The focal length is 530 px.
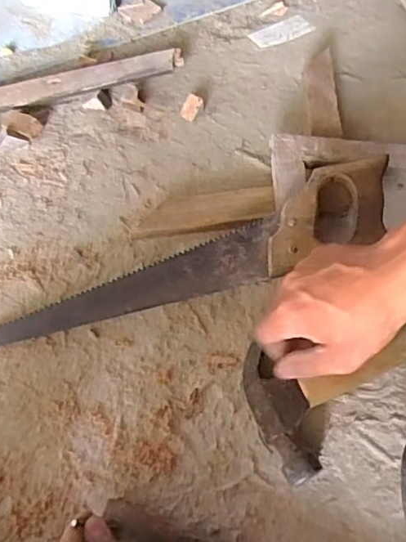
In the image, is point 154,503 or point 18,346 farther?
point 18,346

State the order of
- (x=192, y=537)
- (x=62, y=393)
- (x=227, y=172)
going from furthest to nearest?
(x=227, y=172) → (x=62, y=393) → (x=192, y=537)

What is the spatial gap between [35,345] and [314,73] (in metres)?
0.434

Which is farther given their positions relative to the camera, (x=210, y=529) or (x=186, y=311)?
(x=186, y=311)

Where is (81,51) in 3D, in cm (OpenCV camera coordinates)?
(-16.2, -29.3, 68.6)

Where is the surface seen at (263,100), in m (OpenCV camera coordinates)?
(0.076, -0.215, 0.645)

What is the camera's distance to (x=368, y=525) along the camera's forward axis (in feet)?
1.454

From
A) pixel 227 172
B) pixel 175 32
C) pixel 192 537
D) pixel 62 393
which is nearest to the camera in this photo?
pixel 192 537

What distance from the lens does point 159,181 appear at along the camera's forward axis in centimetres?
59.5

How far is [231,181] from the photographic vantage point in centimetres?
59.1

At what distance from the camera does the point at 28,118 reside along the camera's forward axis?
2.032 ft

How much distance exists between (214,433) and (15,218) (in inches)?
11.98

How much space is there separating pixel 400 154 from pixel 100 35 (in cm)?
42.8

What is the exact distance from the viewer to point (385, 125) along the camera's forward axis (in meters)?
0.624

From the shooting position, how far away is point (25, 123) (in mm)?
620

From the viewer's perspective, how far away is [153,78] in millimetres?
652

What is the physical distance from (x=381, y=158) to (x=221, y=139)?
19.9 centimetres

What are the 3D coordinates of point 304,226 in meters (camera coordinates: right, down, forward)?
(0.095, -0.042, 0.494)

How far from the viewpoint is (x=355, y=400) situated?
1.588ft

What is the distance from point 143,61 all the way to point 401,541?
55.7cm

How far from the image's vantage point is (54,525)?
45.2 cm

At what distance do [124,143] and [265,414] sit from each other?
349mm

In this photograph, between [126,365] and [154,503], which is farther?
[126,365]
